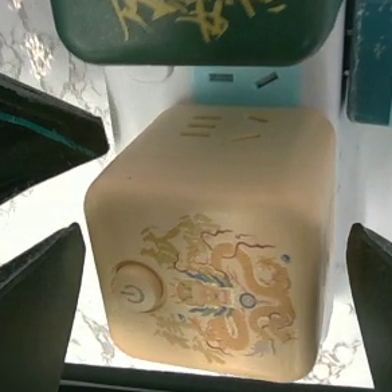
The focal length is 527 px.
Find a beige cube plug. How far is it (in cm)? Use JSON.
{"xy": [209, 199], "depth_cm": 12.0}
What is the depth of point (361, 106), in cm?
15.9
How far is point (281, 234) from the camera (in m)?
0.117
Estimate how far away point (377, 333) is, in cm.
11.9
